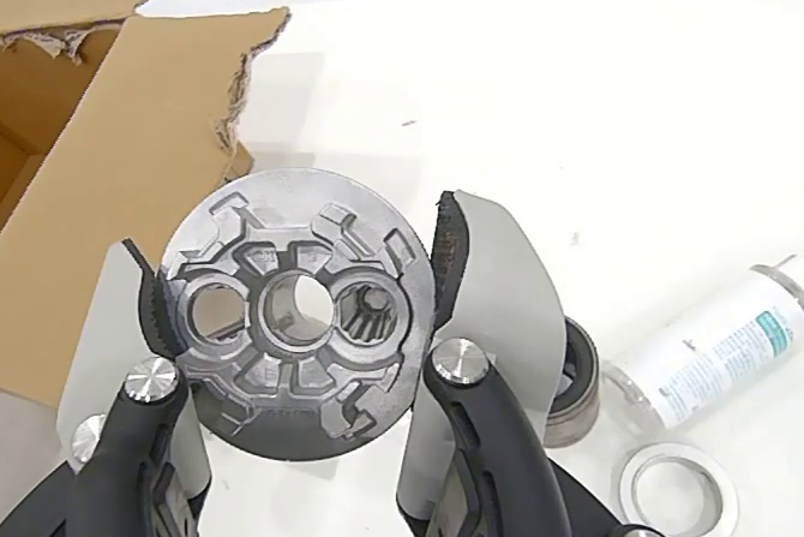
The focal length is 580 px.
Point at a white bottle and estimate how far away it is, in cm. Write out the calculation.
Position in the image: (717, 348)
Opposite edges: (714, 295), (764, 370)
Apparent size = √((764 − 714)² + (370 − 295)²) = 90 px
Real size ≈ 4.0 cm
Depth = focal length × real size ÷ apparent size = 580 × 4.0 ÷ 90 = 25.8 cm
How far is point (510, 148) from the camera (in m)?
0.407
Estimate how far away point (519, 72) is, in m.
0.435
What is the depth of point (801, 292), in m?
0.264
